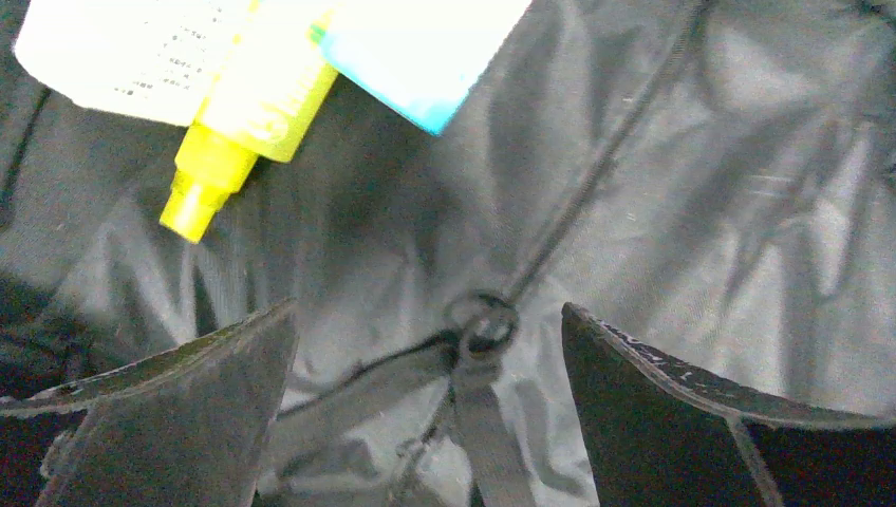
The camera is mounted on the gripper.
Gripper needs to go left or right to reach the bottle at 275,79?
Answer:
Left
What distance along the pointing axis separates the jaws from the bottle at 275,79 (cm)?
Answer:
4.9 cm
